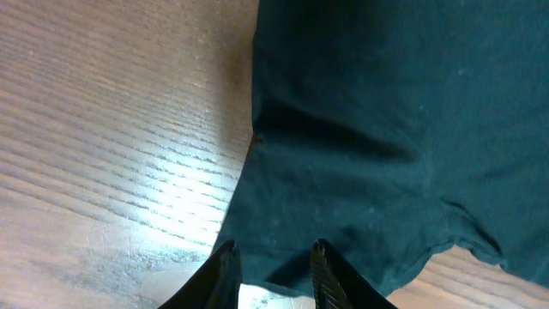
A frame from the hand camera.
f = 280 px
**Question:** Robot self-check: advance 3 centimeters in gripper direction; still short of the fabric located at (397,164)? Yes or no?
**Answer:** Yes

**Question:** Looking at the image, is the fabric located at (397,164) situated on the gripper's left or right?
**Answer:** Right

